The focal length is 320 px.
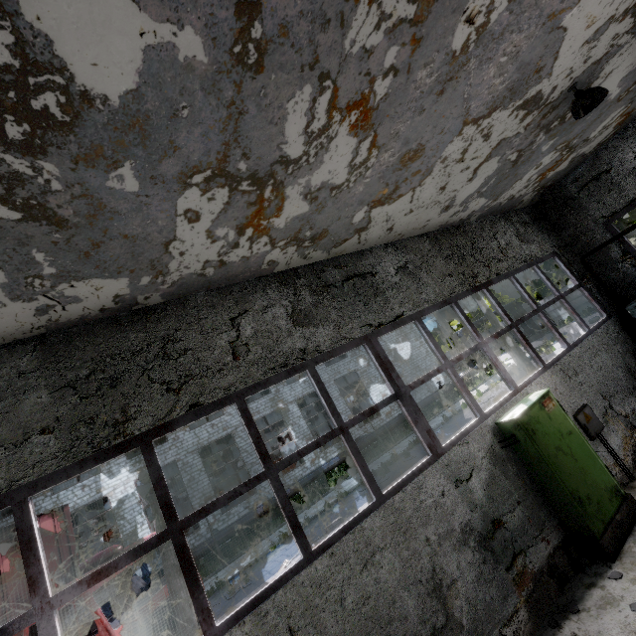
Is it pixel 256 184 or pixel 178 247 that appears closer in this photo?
pixel 256 184

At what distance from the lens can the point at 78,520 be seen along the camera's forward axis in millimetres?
33625

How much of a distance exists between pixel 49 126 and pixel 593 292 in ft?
41.7

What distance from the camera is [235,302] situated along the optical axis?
5520 millimetres

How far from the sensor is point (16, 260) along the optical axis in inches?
126

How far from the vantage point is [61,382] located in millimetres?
4160

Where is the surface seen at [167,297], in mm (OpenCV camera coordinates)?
(-2397, -324, 5062)

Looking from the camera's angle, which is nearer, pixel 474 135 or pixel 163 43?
pixel 163 43

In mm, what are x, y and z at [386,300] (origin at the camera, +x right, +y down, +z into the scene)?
(1436, -367, 6707)

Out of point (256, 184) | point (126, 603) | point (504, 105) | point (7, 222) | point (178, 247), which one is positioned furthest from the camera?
point (126, 603)

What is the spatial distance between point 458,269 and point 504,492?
16.1 feet

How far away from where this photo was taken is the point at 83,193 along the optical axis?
294 centimetres

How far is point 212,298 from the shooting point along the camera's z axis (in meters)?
5.41

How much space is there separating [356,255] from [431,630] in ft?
20.5

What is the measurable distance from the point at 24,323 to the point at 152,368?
62.2 inches

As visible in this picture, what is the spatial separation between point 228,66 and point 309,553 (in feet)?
18.0

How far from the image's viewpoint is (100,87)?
7.61 feet

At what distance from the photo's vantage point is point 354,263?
6.89 m

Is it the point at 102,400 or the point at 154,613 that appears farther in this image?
the point at 154,613

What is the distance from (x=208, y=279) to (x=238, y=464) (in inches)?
2449

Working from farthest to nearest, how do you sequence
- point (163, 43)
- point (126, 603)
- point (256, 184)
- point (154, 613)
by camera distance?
1. point (126, 603)
2. point (154, 613)
3. point (256, 184)
4. point (163, 43)

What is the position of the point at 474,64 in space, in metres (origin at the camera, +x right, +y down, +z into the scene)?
(1.93, -3.13, 3.93)

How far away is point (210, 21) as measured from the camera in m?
2.29
